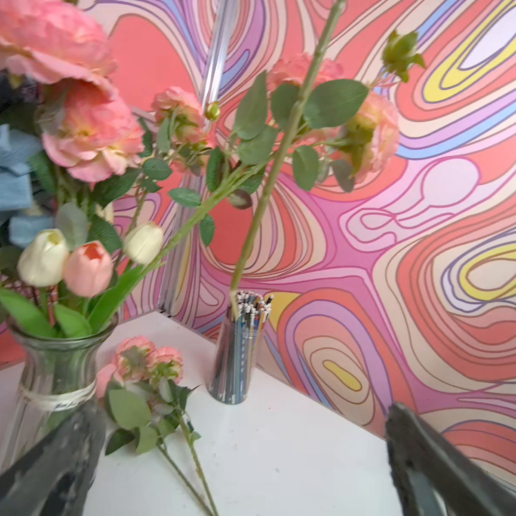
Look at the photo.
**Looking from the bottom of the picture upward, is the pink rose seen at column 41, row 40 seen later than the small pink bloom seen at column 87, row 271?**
Yes

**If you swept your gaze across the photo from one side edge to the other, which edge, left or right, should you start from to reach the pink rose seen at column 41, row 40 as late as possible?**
Right

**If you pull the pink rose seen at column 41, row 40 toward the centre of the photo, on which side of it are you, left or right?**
Right

